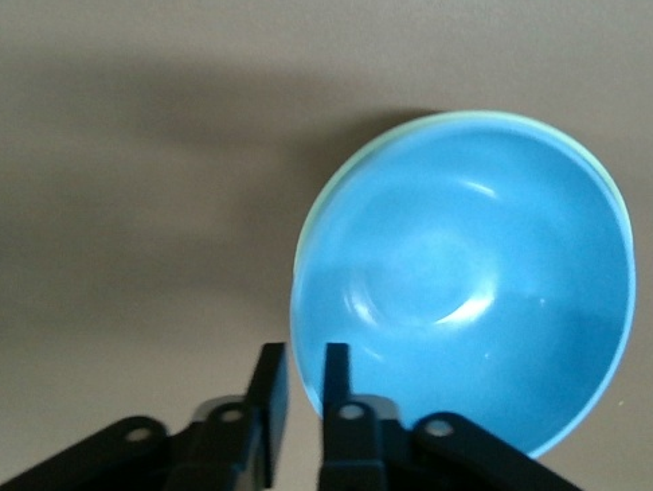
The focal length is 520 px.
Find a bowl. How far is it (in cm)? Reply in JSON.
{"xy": [464, 252], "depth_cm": 22.6}
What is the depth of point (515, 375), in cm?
21.0
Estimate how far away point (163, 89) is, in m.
0.23
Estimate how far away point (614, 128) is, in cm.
24.7
